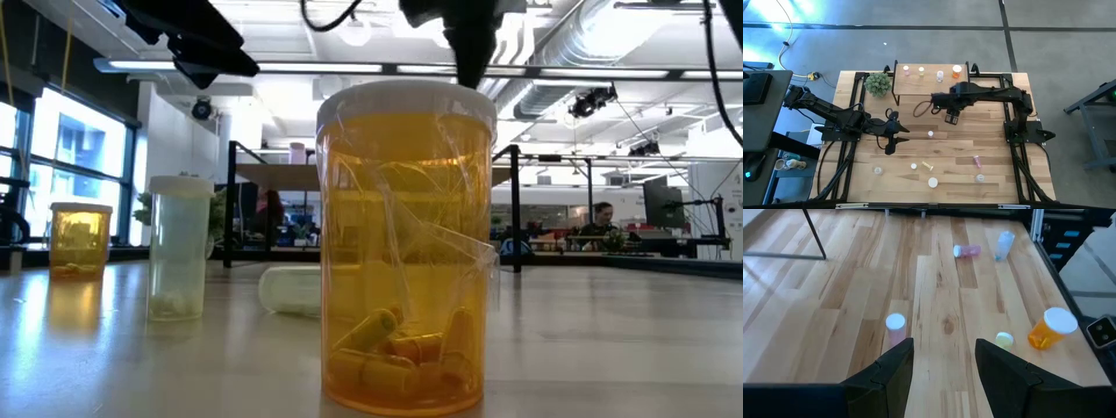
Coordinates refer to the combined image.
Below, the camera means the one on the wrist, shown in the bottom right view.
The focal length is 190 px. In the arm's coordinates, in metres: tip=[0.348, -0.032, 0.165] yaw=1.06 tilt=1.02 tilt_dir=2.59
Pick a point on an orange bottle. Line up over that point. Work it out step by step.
Orange bottle: at (1051, 327)
Where the gripper would land: (931, 412)
Gap right in the image ≈ 0.171 m
Gap up in the image ≈ 0.100 m
Image right, in the arm's axes = (cos(yaw), sin(yaw)) = (cos(1.06), sin(1.06)) = (0.489, 0.872)
Image up, in the arm's axes = (-sin(yaw), cos(yaw)) = (-0.872, 0.489)
Move = gap right · image right + gap up · image up = 0.171 · (0.489, 0.872) + 0.100 · (-0.872, 0.489) = (-0.004, 0.198) m
Goal = tip + move = (0.348, -0.032) + (-0.004, 0.198) = (0.344, 0.166) m
Distance to move = √((-0.004)² + 0.198²) = 0.198 m
Lined up before moving (within 0.02 m)? 0.198 ≥ 0.02, so no
